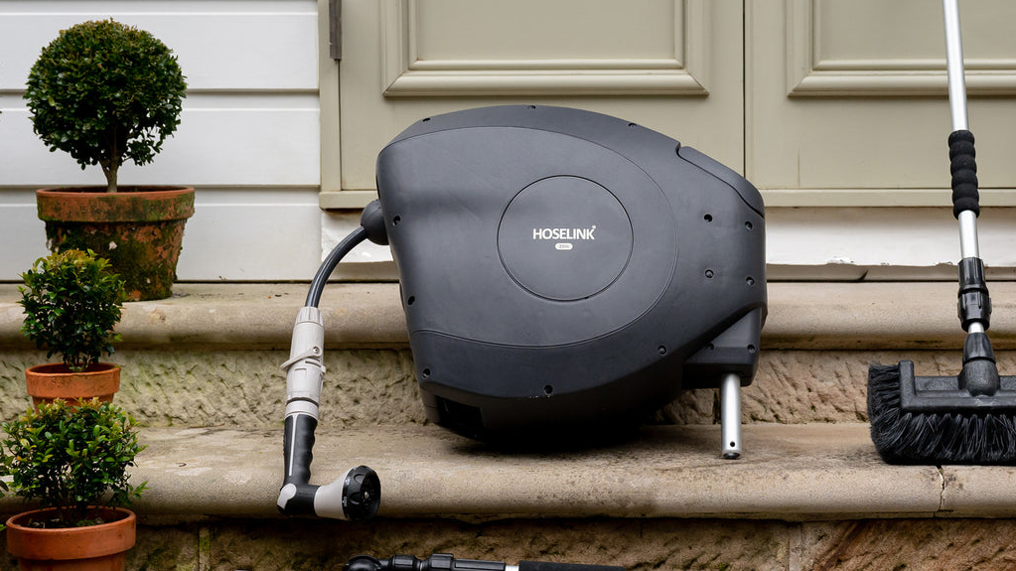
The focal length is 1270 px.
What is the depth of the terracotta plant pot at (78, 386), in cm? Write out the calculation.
Opposite edges: (26, 385), (120, 380)
Actual size ≈ 14.3 cm
Size in pixels = √((120 - 26)² + (385 - 380)²) = 94 px
Distance from the camera = focal length × actual size / size in pixels = 1270 × 14.3 / 94 = 193.2 cm
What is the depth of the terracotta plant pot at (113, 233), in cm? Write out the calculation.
Opposite edges: (37, 212), (194, 212)
Actual size ≈ 29.0 cm
Size in pixels = 194 - 37 = 157 px
Distance from the camera = focal length × actual size / size in pixels = 1270 × 29.0 / 157 = 234.6 cm
